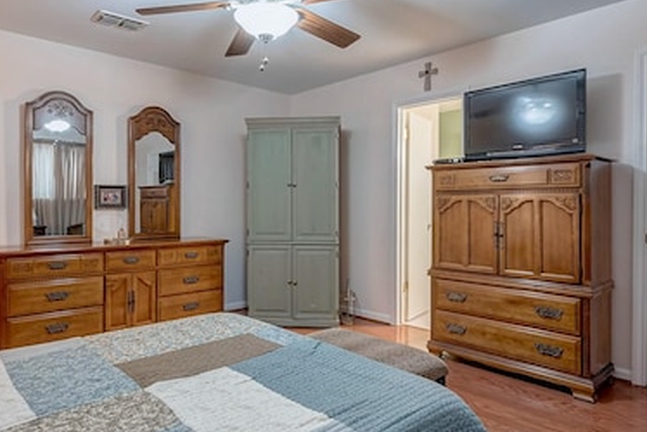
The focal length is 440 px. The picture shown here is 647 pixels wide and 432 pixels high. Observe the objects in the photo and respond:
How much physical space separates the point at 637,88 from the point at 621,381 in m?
1.92

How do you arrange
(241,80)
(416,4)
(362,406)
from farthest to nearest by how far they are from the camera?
(241,80), (416,4), (362,406)

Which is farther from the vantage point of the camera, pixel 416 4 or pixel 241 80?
pixel 241 80

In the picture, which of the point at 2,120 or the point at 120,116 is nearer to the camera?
the point at 2,120

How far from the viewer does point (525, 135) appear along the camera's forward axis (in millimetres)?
3231

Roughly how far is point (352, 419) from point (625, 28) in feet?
10.5

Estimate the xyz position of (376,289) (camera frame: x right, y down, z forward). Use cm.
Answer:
(50, 73, 457)

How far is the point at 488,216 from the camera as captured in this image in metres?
3.25

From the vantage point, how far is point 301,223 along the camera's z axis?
443 centimetres

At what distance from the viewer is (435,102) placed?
13.2 feet

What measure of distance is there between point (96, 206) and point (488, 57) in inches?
137

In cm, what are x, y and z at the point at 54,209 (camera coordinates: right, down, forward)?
(-220, -5, 343)

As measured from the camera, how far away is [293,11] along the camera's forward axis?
7.04 feet

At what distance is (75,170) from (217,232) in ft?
4.98

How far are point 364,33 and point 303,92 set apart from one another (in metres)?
1.84

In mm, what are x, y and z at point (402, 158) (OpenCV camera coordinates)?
(729, -564, 4349)

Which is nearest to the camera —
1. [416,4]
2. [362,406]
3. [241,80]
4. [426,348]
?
[362,406]

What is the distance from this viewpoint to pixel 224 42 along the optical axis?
3435mm

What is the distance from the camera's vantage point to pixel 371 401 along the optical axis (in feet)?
4.07

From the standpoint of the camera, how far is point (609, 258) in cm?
317

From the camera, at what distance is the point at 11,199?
324cm

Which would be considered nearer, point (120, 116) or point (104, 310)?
point (104, 310)

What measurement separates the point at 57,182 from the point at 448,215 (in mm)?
3122
